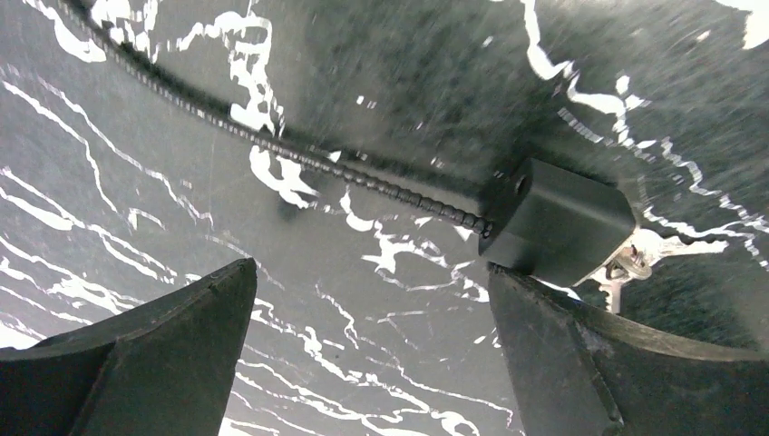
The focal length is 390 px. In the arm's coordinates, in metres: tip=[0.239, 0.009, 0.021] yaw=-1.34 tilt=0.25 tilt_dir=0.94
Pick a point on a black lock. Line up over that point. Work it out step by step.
Black lock: at (557, 222)
Spot straight below the gripper: (374, 253)
Offset right in the picture ~ 0.056 m
Offset up in the picture ~ 0.037 m
Picture right, in the arm's axes = (cos(yaw), sin(yaw)) = (cos(-1.34), sin(-1.34)) = (0.229, -0.973)
Picture up, in the arm's axes = (-sin(yaw), cos(yaw)) = (0.973, 0.229)
Move = offset right * picture right + offset up * picture up = 0.056 * (0.229, -0.973) + 0.037 * (0.973, 0.229) = (0.049, -0.046) m
Goal = tip + move = (0.239, 0.009) + (0.049, -0.046) = (0.288, -0.037) m
Length of the move = sqrt(0.049**2 + (-0.046)**2) = 0.067 m
Lined up already (within 0.02 m)? 0.067 >= 0.02, so no
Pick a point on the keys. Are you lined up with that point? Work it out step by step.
Keys: at (635, 259)
Spot straight below the gripper: (374, 253)
Offset right in the picture ~ 0.091 m
Offset up in the picture ~ 0.013 m
Picture right, in the arm's axes = (cos(yaw), sin(yaw)) = (cos(-1.34), sin(-1.34)) = (0.229, -0.973)
Picture up, in the arm's axes = (-sin(yaw), cos(yaw)) = (0.973, 0.229)
Move = offset right * picture right + offset up * picture up = 0.091 * (0.229, -0.973) + 0.013 * (0.973, 0.229) = (0.033, -0.086) m
Goal = tip + move = (0.239, 0.009) + (0.033, -0.086) = (0.272, -0.077) m
Length of the move = sqrt(0.033**2 + (-0.086)**2) = 0.092 m
Lined up (within 0.02 m)? 0.092 >= 0.02, so no
